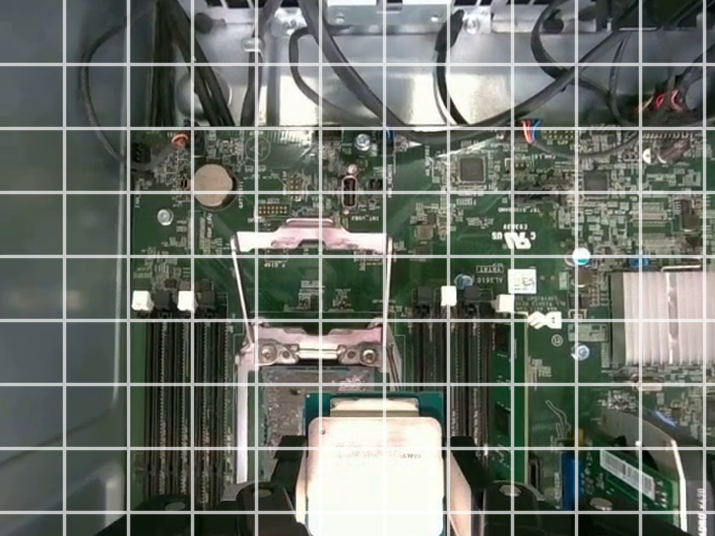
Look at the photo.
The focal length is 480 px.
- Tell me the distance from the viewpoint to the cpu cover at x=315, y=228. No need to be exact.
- Approx. 22 cm.
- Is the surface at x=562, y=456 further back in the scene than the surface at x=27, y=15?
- Yes.
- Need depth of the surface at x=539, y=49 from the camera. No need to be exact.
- Approx. 22 cm.
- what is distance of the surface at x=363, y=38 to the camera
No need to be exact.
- Approx. 25 cm.
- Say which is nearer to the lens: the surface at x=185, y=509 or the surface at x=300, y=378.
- The surface at x=185, y=509.
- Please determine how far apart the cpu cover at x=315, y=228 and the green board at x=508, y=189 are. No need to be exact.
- Approx. 9 cm.
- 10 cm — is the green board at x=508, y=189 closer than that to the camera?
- No.
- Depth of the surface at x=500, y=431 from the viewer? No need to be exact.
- Approx. 21 cm.
